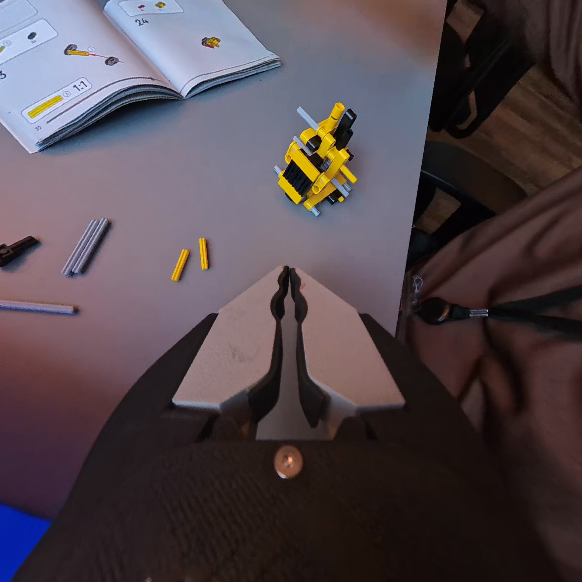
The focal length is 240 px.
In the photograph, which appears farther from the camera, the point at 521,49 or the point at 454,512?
the point at 521,49

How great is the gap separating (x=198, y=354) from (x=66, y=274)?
0.128 m

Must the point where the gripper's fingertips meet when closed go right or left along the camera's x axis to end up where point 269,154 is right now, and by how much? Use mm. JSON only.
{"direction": "left", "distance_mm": 20}

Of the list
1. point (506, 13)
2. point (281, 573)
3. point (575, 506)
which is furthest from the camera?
point (506, 13)

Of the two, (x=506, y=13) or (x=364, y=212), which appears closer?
(x=364, y=212)

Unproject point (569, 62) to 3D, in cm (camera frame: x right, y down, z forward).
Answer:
(28.1, -23.0, 24.6)

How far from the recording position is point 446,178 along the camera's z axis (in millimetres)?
381

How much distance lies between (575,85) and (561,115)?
3.297 meters

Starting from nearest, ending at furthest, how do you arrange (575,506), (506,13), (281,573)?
(281,573)
(575,506)
(506,13)

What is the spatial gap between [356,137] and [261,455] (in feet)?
0.989

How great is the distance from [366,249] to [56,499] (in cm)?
25.6

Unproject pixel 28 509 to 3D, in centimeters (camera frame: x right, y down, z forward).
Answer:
(-12.6, 10.5, 11.7)

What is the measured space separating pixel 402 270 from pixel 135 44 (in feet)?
0.992

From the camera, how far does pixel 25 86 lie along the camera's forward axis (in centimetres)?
15.1

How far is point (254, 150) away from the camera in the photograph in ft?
0.715

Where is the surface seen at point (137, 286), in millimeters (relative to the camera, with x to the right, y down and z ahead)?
(-100, -3, 159)

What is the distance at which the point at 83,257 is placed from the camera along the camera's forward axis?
0.491ft

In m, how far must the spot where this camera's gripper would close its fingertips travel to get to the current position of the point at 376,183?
0.166

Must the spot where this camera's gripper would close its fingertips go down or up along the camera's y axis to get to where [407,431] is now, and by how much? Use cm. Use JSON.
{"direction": "down", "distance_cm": 4.9}

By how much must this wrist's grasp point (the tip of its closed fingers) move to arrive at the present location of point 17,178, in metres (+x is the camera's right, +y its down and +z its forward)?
(-0.173, -0.057, 0.003)

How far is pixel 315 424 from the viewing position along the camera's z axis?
16.3 cm

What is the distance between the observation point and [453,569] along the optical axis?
38 mm

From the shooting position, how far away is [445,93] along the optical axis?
921 mm

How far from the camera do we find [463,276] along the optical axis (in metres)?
0.259

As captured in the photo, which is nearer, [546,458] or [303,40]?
[546,458]

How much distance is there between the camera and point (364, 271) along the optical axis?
0.714 feet

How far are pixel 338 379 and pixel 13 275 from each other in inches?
7.47
